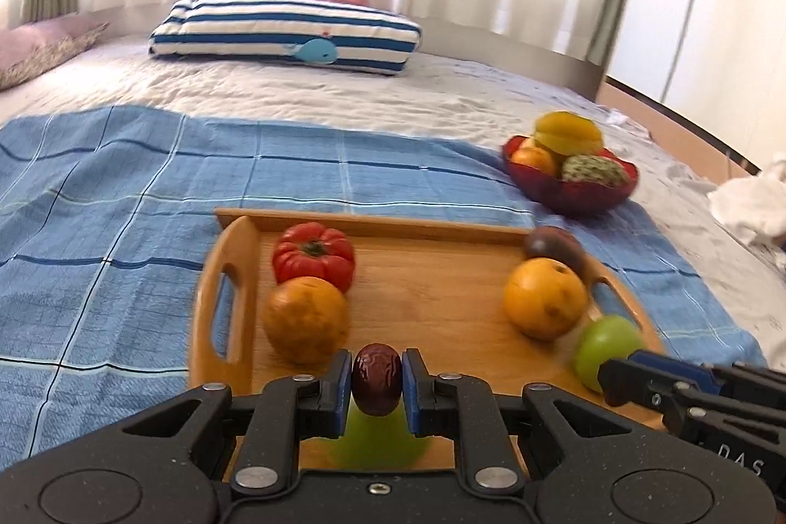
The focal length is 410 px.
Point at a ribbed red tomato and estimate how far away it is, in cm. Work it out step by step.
Pixel: (309, 249)
Endpoints: (274, 249), (354, 261)
Apparent span = sqrt((354 - 274)^2 + (261 - 249)^2) = 81 px
Real span: about 5.9 cm
Depth = focal length * real span / apparent span = 410 * 5.9 / 81 = 29.9 cm
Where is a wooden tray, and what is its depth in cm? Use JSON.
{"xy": [428, 284], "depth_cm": 33.9}
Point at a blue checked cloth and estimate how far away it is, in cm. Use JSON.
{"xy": [80, 228], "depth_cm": 31.1}
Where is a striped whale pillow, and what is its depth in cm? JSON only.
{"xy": [291, 29], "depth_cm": 87.3}
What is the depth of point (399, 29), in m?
0.912
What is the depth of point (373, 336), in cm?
28.5
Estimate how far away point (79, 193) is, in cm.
34.6
